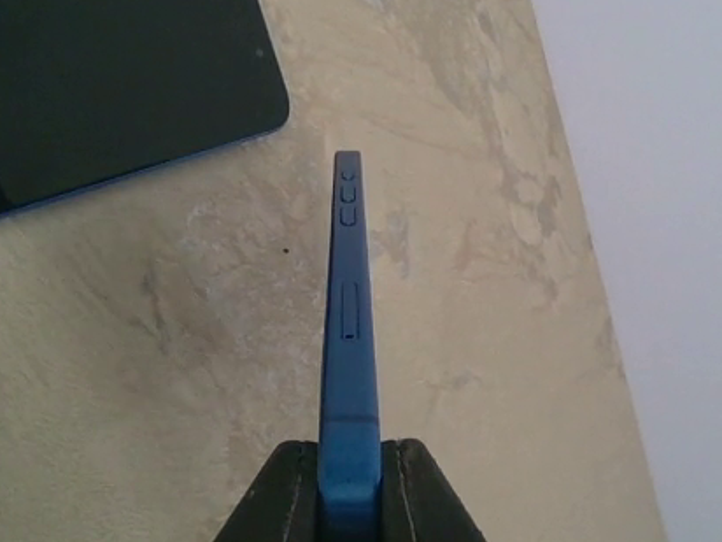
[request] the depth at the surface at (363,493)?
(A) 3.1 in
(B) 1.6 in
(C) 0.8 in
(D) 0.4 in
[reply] A
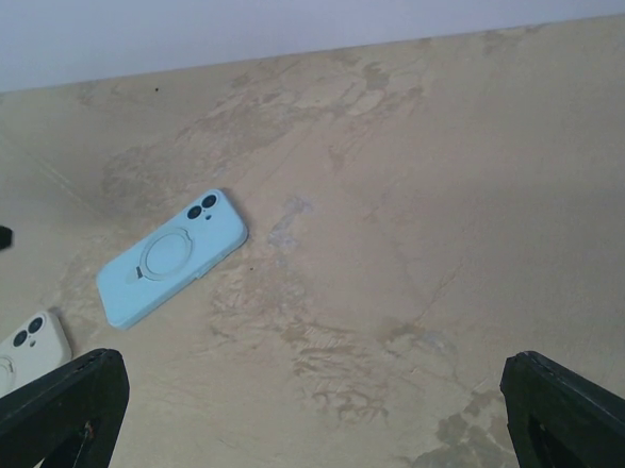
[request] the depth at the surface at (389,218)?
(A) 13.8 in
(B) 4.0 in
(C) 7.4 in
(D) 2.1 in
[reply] A
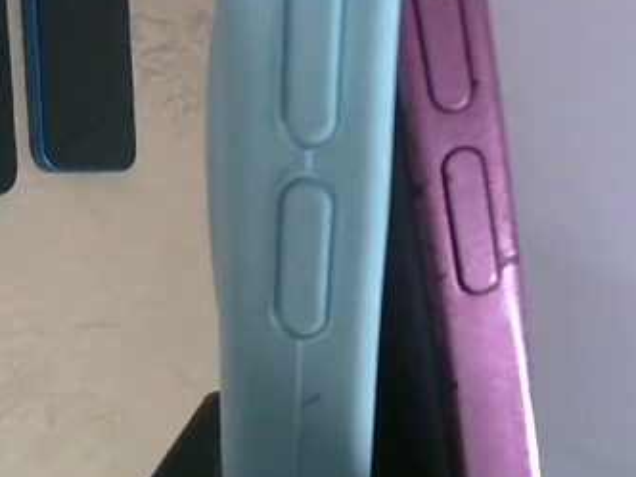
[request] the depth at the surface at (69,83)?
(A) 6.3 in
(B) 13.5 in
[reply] B
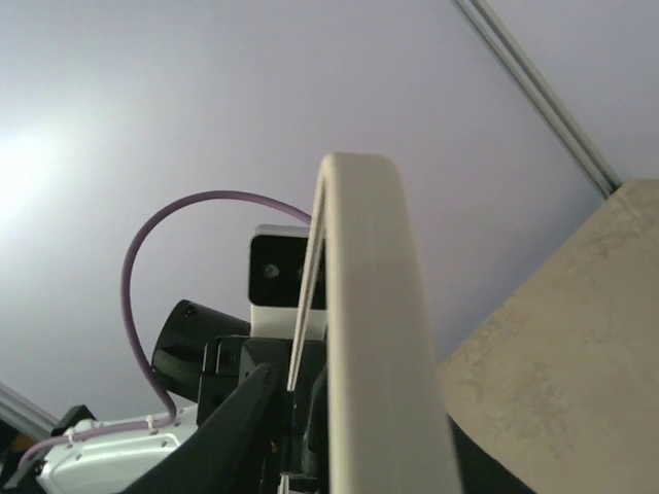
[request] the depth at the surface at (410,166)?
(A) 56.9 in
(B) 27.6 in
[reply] B
